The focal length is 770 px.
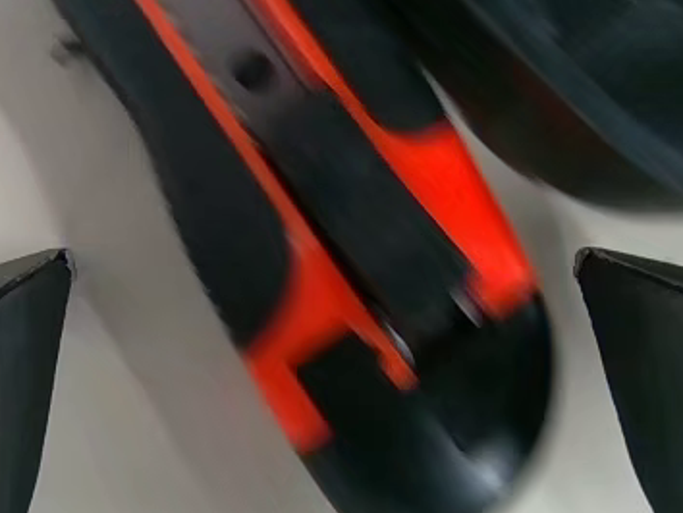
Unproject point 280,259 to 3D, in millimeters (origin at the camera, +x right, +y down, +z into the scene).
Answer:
(-7, 0, 87)

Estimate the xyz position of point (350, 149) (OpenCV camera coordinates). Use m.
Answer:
(0.001, -0.012, 0.086)

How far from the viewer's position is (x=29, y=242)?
100 millimetres

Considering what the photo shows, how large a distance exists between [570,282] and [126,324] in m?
0.061

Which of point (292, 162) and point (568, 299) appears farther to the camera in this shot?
point (568, 299)

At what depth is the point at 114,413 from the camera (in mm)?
98

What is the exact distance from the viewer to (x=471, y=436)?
0.293 ft

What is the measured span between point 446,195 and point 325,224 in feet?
0.046

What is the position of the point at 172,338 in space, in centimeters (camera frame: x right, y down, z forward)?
(-2.2, 1.1, 10.1)

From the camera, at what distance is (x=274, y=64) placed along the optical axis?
0.084 m

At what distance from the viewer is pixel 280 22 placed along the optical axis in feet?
0.273

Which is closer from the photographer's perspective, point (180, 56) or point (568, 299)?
point (180, 56)

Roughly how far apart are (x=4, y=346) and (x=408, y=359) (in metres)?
0.043

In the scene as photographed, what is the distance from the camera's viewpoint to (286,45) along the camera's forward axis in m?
0.083

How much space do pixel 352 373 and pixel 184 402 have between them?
0.084 ft

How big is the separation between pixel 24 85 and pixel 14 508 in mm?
57

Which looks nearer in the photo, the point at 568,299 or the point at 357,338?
the point at 357,338

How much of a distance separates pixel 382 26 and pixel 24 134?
51mm

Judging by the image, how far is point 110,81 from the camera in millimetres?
91

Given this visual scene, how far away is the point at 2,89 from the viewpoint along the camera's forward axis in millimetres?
101

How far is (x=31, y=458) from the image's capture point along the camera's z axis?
0.082 m
